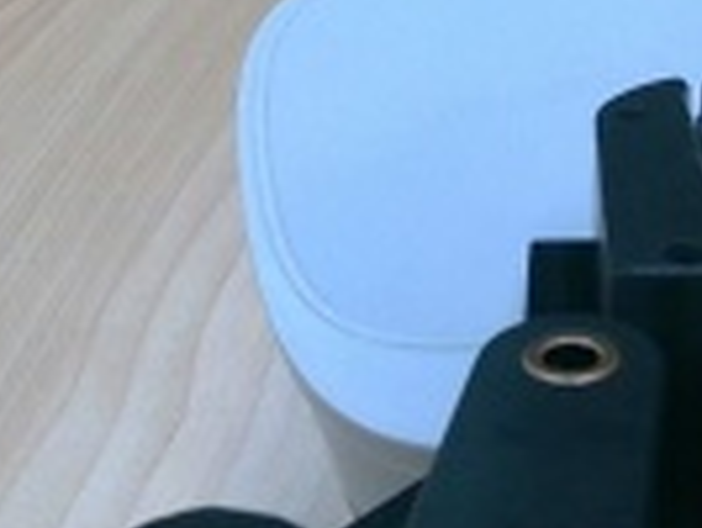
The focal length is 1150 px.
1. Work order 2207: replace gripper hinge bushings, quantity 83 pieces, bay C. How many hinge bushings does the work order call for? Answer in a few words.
83 pieces
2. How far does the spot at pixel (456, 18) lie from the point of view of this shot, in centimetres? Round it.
14
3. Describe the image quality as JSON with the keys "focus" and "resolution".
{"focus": "soft", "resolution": "low"}
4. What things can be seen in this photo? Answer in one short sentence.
A pale, rounded object with a seam-like line near its edge, dark gripper parts and a light wood-grain surface are in view.
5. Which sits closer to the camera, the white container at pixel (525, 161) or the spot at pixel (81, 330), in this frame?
white container at pixel (525, 161)
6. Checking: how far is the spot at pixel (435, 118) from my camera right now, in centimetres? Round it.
13
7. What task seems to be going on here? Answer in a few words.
Unclear; perhaps handling the pale object
